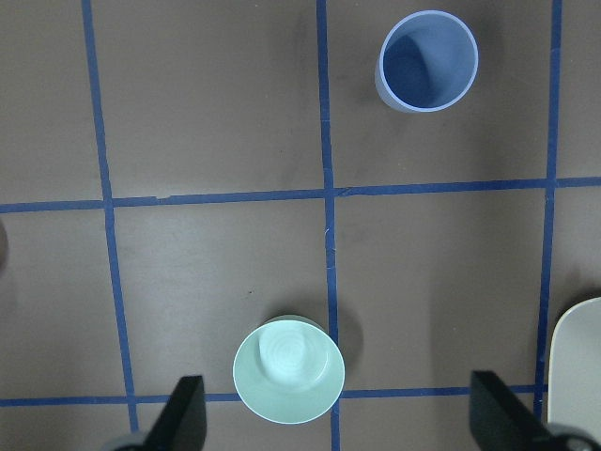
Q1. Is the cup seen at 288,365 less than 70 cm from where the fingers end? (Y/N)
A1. Y

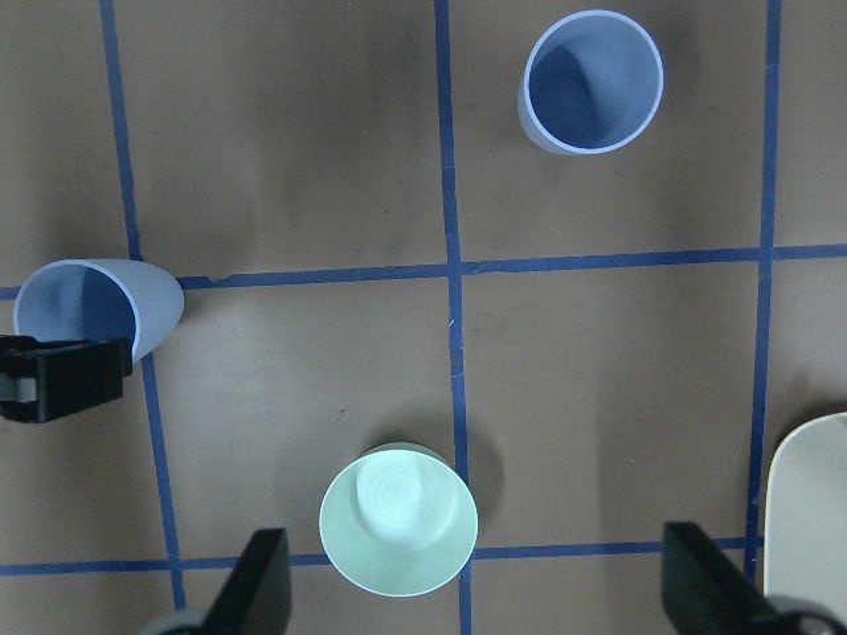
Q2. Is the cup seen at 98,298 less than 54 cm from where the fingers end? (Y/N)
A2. Y

